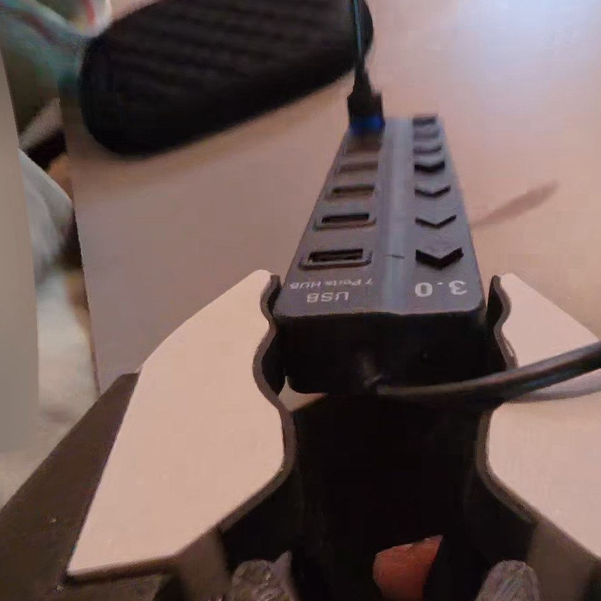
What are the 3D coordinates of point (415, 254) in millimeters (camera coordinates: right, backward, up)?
(29, -118, 11)

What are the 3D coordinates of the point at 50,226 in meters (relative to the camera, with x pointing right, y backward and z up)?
(-0.128, -0.290, 0.039)

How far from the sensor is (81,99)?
32.9 centimetres

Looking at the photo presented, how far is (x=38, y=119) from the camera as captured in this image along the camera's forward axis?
1.163 feet

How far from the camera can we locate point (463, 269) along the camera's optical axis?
0.111 m

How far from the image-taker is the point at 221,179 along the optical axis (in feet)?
0.931

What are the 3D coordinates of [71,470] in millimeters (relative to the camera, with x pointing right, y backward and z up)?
(-33, -79, -25)

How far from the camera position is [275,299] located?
0.400 feet

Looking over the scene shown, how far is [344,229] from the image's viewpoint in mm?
132

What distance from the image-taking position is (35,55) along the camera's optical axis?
1.017 feet

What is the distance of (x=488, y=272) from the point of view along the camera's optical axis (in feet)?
0.674

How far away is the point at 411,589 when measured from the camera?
0.147 metres
